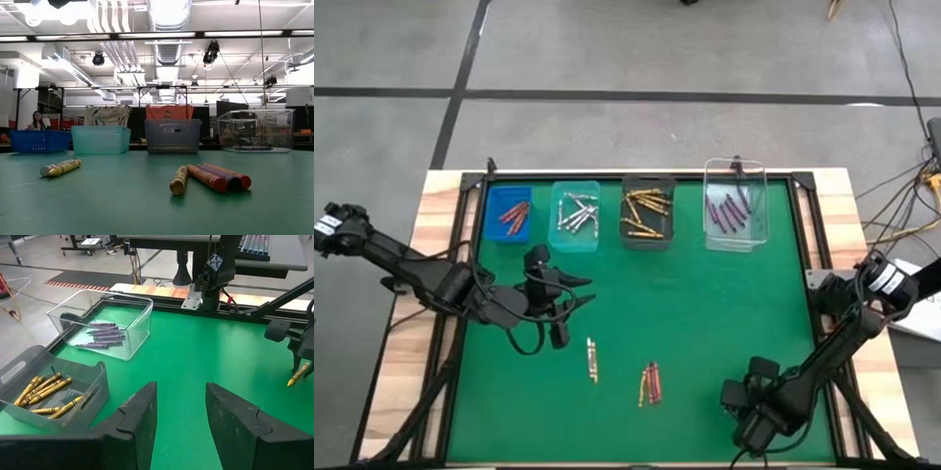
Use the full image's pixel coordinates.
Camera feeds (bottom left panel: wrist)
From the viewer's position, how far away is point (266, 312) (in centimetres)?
59.2

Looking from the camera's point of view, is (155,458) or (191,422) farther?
(191,422)

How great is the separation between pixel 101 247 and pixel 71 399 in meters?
4.440

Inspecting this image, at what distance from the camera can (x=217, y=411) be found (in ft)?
0.285

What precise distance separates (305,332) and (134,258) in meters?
1.001

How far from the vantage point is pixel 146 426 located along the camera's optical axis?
71mm

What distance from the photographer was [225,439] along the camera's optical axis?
79 mm

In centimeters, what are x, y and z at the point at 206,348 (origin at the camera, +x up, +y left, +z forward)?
(0.9, -12.7, 54.0)

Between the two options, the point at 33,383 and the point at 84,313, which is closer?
the point at 33,383

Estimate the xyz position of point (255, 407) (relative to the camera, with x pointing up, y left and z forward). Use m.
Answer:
(-0.020, -0.036, 0.075)

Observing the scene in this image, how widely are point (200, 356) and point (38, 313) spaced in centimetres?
256.4

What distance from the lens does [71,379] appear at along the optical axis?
0.483 m

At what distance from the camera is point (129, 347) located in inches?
20.54

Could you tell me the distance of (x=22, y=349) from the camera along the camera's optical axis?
2.040m

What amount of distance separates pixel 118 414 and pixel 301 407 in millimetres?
441

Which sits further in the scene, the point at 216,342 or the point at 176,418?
the point at 216,342

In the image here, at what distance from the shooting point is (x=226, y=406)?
7.7cm
